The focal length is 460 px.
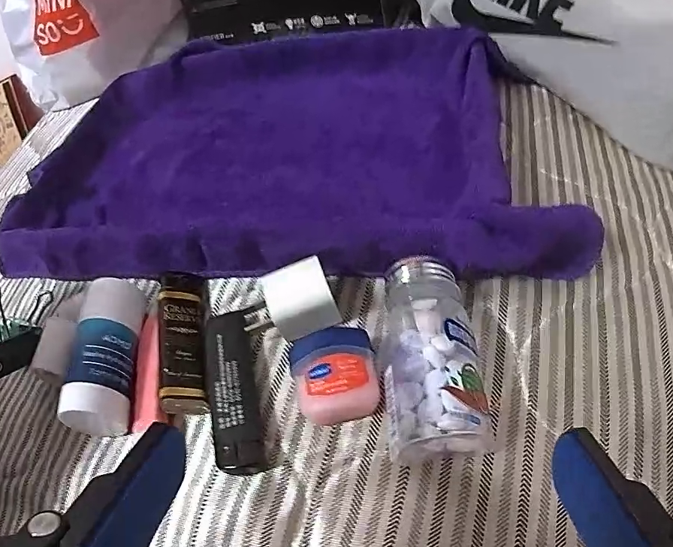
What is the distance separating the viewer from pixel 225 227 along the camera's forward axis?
8.54 inches

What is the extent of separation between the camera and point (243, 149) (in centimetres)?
31.0

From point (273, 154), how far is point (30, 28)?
362mm

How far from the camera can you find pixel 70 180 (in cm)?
32.8

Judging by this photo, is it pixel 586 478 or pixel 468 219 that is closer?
pixel 586 478

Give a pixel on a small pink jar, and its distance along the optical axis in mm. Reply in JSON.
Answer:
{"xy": [333, 373], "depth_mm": 181}

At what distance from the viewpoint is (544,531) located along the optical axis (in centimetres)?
13.9

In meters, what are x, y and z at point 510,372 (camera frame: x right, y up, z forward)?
(0.073, -0.042, 0.183)

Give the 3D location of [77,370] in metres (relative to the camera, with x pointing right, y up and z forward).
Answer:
(-0.122, -0.043, 0.188)

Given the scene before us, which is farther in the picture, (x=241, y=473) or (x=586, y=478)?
(x=241, y=473)

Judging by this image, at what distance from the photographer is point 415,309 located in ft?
0.590

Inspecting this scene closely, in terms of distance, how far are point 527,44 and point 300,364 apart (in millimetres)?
252

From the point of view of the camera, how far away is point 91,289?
0.720ft

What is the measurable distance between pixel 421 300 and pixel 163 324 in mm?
125

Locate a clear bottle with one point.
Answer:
(433,364)

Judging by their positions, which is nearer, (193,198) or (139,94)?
(193,198)

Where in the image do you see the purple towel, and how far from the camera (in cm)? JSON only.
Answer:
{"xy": [284, 158], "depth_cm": 29.3}

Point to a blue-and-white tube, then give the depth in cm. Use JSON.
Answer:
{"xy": [100, 352], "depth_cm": 19.6}

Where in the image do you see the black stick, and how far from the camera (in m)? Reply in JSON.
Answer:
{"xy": [236, 389], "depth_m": 0.193}

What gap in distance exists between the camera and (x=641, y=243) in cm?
20.7

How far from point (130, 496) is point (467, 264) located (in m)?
0.161

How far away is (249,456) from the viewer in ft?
0.571
